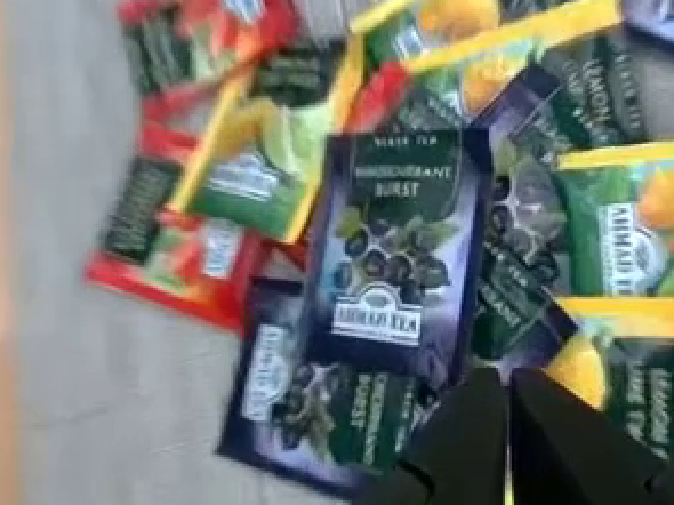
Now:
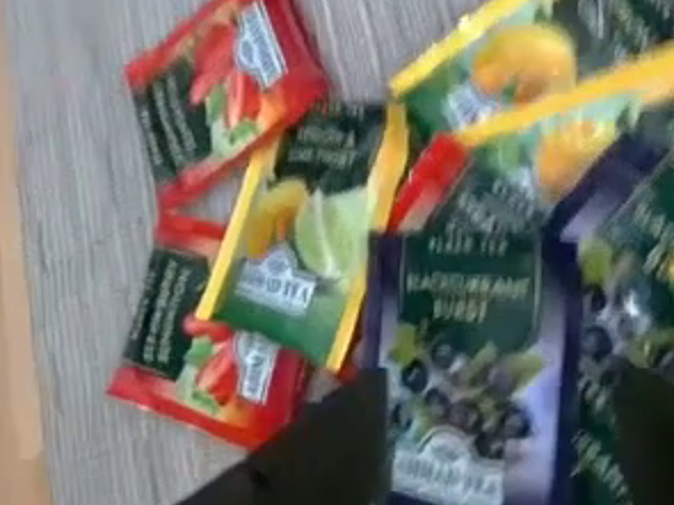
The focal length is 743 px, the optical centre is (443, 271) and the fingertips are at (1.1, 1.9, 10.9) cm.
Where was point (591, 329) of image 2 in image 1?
[498, 207]
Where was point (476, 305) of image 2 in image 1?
[409, 186]
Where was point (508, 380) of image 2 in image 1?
[430, 241]
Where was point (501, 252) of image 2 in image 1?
[431, 144]
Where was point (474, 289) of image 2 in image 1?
[408, 174]
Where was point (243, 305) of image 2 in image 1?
[213, 196]
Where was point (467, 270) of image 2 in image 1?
[404, 162]
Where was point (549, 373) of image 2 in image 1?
[462, 235]
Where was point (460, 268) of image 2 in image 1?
[398, 161]
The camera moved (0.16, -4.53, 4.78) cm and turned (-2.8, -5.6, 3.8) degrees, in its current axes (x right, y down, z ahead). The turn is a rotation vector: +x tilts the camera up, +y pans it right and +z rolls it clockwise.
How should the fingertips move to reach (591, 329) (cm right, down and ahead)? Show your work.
Match in image 1: (498, 207)
Lens distortion: small
Without the rotation = (498, 207) rotated by (2.8, 5.6, -3.8) degrees = (567, 163)
Disparity in y = 163 − 329 = -166 px
Pixels from centre = 163 − 271 = -108 px
Depth = (focal length × move down − pixels from centre × move ahead) ÷ disparity = (743 × (-4.53) − (-108) × 4.78) ÷ (-166) = (-3365.79 − (-516.24)) ÷ (-166) = -2849.55 ÷ (-166) = 17.2 cm
Right of the camera = (x − centre x) × depth ÷ focal length = (591 − 443) × 17.2 ÷ 743 = 3.4 cm
Down from the camera = (y − centre y) × depth ÷ focal length = (329 − 271) × 17.2 ÷ 743 = 1.3 cm
Offset = (right, down, depth) − fingertips = (3.4, 1.3, 17.2) − (1.1, 1.9, 10.9) = (2.3, -0.6, 6.3) cm
Is that point where the fingertips would close? no
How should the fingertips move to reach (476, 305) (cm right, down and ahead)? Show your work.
Match in image 1: (409, 186)
Lens distortion: small
Without the rotation = (409, 186) rotated by (2.8, 5.6, -3.8) degrees = (475, 149)
Disparity in y = 149 − 305 = -156 px
Pixels from centre = 149 − 271 = -122 px
Depth = (focal length × move down − pixels from centre × move ahead) ÷ disparity = (743 × (-4.53) − (-122) × 4.78) ÷ (-156) = (-3365.79 − (-583.16)) ÷ (-156) = -2782.63 ÷ (-156) = 17.8 cm
Right of the camera = (x − centre x) × depth ÷ focal length = (476 − 443) × 17.8 ÷ 743 = 0.8 cm
Down from the camera = (y − centre y) × depth ÷ focal length = (305 − 271) × 17.8 ÷ 743 = 0.8 cm
Offset = (right, down, depth) − fingertips = (0.8, 0.8, 17.8) − (1.1, 1.9, 10.9) = (-0.3, -1.1, 6.9) cm
Is that point where the fingertips would close? no
